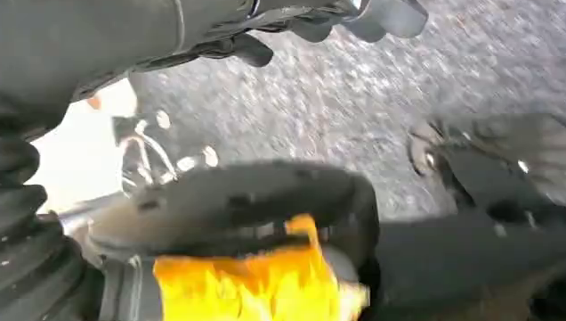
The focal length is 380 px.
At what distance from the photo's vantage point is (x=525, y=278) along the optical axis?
163 millimetres

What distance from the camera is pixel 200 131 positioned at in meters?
1.271

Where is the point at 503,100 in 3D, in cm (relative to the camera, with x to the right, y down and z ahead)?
(43.2, -11.8, 70.8)

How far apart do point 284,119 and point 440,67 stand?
0.444 meters

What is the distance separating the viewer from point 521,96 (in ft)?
2.250

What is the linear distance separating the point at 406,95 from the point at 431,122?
82 mm

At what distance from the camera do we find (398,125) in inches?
33.89

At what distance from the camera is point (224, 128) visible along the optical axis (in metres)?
1.201

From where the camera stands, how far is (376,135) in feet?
2.958

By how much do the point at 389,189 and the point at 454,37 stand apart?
1.235ft

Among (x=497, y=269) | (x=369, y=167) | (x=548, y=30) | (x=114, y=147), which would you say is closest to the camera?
(x=497, y=269)

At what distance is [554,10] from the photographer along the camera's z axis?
62.5 cm

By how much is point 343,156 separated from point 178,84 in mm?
647

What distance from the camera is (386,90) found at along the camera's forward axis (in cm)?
85.8

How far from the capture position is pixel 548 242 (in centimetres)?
19.0

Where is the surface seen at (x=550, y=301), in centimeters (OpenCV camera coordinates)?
(14.9, 7.9, 20.2)

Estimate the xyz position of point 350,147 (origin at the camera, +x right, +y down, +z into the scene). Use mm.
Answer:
(170, -33, 952)

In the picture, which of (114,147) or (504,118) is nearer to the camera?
(504,118)

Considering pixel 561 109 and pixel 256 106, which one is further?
pixel 256 106

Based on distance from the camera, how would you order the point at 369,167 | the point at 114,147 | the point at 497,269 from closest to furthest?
the point at 497,269, the point at 369,167, the point at 114,147

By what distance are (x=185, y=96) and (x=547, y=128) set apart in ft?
3.389

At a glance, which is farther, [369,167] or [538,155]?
[369,167]

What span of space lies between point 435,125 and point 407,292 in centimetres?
71.7
